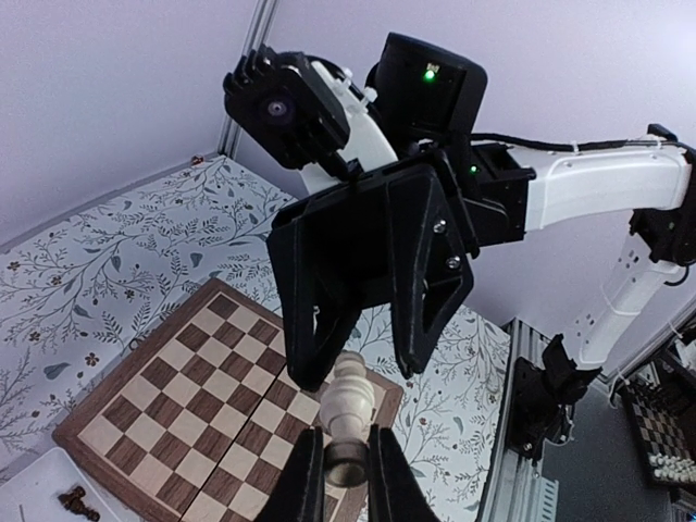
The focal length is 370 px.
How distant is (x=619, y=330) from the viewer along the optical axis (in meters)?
0.375

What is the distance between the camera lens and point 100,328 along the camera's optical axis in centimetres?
36.6

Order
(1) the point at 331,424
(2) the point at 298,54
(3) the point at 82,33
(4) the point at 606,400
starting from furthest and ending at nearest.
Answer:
(4) the point at 606,400
(3) the point at 82,33
(2) the point at 298,54
(1) the point at 331,424

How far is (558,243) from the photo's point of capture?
61.7 cm

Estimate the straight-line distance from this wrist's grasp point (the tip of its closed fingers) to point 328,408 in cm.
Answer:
1.5

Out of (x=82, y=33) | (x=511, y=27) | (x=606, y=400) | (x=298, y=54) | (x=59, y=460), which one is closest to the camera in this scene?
(x=298, y=54)

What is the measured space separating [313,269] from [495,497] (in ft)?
1.399

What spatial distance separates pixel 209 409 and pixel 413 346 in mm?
291

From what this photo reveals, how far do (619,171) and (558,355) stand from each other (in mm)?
313

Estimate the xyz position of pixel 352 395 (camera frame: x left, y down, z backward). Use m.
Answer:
(-0.002, 0.043, -0.108)

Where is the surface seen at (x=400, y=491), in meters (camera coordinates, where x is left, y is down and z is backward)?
(-0.011, 0.047, -0.063)

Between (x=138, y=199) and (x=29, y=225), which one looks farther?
(x=138, y=199)

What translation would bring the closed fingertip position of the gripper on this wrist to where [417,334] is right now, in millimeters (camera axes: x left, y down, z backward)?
(-25, -24, -33)

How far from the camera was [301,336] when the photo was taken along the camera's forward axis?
142 mm

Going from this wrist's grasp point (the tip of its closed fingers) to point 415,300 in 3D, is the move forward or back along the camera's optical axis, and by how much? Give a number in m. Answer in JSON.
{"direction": "forward", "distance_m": 0.037}

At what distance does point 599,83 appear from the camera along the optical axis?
1.534 feet

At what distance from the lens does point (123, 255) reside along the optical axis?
1.509 feet

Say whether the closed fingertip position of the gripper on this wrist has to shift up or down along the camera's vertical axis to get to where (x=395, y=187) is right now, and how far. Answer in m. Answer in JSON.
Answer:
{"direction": "up", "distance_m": 0.081}

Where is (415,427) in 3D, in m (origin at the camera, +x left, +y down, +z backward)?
(-0.090, 0.220, -0.433)

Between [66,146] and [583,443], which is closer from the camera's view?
[66,146]

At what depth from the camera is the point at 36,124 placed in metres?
0.357

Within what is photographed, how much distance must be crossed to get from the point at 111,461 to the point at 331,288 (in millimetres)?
272

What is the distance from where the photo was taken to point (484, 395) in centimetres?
51.7

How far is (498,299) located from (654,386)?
559 mm

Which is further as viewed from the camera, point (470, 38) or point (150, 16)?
point (470, 38)

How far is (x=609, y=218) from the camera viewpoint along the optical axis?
0.554 m

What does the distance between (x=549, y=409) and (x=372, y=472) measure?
1.769 feet
